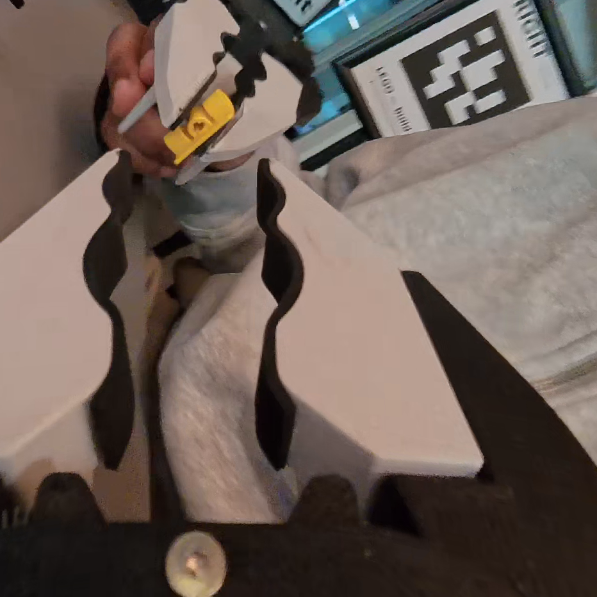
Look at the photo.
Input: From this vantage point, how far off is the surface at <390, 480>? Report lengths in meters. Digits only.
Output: 0.070
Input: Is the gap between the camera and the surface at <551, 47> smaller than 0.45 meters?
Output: no
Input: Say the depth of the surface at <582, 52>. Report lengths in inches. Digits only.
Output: 122.6
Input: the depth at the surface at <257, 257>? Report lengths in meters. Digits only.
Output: 0.283
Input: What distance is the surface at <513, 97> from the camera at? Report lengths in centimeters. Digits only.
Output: 82.8
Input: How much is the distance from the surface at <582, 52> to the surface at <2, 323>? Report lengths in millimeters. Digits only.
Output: 3744
